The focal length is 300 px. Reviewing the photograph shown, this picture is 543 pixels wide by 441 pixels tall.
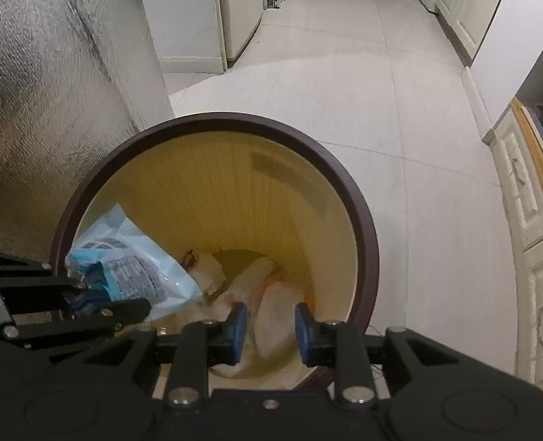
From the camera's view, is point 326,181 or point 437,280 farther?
point 437,280

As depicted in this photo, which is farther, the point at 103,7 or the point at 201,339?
the point at 103,7

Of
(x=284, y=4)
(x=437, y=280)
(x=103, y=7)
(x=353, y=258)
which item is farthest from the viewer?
(x=284, y=4)

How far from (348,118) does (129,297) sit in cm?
95.4

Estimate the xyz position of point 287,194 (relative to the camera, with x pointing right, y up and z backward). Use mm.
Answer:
(16, 26, -300)

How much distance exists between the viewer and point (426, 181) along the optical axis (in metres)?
0.845

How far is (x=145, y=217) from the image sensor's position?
305 mm

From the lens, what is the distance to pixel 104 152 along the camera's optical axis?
0.349 metres

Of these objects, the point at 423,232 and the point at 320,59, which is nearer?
the point at 423,232

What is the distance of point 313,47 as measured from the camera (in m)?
1.185

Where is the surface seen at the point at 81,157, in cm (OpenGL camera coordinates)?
(-23.5, 8.1, -31.1)

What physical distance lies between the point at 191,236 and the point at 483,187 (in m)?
0.963

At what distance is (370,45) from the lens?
47.98 inches

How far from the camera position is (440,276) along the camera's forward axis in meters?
0.706

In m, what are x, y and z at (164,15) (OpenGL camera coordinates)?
(-0.390, 0.755, -0.848)

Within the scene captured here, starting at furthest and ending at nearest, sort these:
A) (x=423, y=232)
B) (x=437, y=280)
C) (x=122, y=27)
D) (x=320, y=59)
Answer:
1. (x=320, y=59)
2. (x=423, y=232)
3. (x=437, y=280)
4. (x=122, y=27)

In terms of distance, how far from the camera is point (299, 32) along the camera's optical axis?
1.251m

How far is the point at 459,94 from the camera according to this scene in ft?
3.519

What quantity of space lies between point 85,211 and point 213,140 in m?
0.133

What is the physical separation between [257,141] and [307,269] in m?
0.178

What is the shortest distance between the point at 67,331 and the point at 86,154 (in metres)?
0.285

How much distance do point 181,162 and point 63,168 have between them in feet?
0.518

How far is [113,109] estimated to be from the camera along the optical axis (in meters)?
0.342
